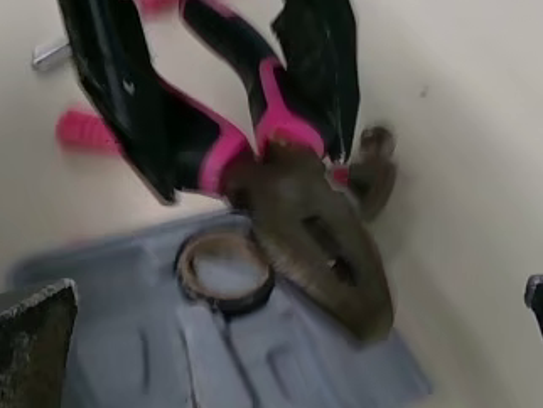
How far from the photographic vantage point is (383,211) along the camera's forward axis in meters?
0.351

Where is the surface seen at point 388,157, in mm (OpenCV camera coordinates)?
(59, -23, 341)

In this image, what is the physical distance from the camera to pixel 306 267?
0.141 m

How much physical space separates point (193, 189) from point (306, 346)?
13.0cm

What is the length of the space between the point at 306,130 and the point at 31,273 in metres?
0.155

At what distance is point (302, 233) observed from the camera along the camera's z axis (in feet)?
0.487

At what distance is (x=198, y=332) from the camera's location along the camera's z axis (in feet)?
0.881

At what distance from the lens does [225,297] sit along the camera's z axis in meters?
0.273

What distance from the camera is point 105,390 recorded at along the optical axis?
251mm

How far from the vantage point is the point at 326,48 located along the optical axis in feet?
0.598

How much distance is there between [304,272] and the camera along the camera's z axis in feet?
0.460

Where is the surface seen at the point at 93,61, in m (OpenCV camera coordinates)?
(-0.043, -0.034, 0.162)

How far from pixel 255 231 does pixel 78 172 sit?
0.714 ft

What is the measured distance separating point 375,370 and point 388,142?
0.130 m

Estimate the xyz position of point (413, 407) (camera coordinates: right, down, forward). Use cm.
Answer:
(6.0, 8.6, 27.5)

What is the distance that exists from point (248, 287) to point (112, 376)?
0.223 ft

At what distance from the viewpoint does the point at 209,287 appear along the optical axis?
28.0cm
